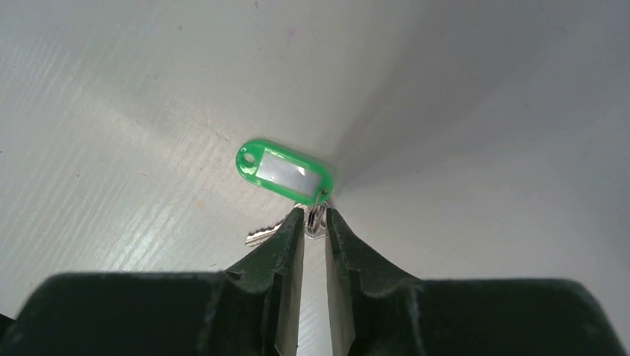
approx. length of the green key (cm) ... 4.9
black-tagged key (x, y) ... no black-tagged key in this image
